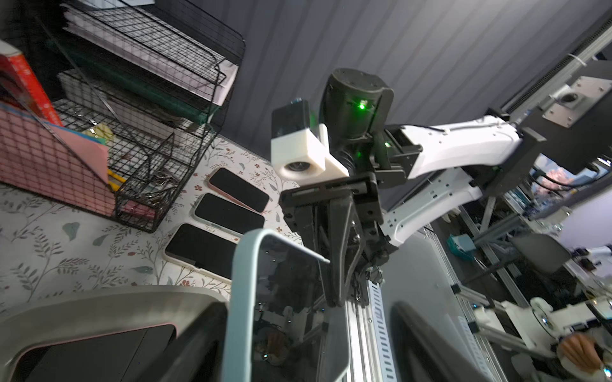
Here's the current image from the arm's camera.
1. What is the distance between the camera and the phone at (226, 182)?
~0.526 meters
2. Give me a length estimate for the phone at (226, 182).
~0.147 meters
